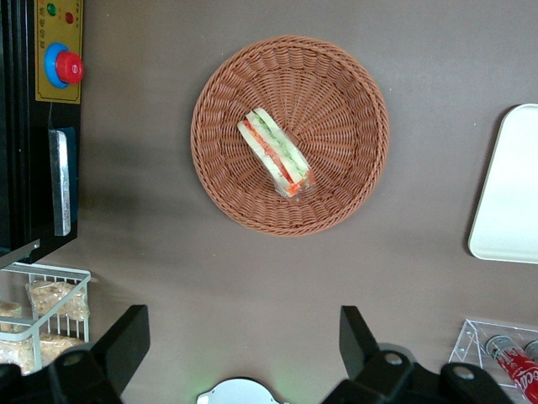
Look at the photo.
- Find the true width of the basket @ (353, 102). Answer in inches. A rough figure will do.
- Maybe 12 in.
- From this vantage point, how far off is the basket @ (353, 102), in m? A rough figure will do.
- Roughly 0.49 m from the viewpoint.
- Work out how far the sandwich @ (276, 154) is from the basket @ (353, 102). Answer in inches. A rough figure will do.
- Roughly 6 in.
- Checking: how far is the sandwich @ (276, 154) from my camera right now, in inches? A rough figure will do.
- I'd estimate 18 in.
